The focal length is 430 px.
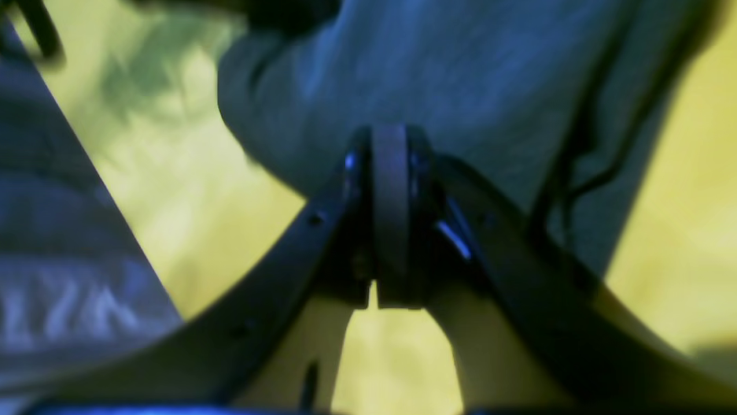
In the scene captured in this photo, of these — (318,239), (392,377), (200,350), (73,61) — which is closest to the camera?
(200,350)

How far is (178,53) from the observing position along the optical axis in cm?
28.8

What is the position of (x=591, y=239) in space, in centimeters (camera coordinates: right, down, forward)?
(7.2, 1.0, 13.4)

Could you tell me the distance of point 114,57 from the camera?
0.333 meters

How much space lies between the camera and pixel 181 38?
0.289 metres

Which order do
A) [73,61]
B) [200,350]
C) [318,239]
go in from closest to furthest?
[200,350] < [318,239] < [73,61]

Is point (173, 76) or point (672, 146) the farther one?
point (173, 76)

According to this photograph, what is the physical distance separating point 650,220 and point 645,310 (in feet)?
0.092

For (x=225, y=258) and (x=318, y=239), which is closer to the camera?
(x=318, y=239)

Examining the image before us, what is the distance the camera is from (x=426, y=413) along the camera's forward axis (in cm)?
15.9

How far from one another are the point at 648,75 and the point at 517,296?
0.105 meters

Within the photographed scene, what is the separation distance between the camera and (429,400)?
0.159 metres

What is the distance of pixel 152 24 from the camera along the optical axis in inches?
12.30

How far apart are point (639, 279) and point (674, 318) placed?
0.045 feet

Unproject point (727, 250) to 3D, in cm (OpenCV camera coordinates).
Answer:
(10.5, 1.2, 11.9)

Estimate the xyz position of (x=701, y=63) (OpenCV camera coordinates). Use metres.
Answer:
(0.105, -0.045, 0.126)

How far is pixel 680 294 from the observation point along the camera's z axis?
12.4 centimetres

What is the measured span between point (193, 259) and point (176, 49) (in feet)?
0.474

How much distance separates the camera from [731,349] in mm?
116

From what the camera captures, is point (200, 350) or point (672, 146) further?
point (672, 146)

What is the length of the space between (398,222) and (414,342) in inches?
3.40

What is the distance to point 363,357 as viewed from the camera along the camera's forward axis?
17.7cm

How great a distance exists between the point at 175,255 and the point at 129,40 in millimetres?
183
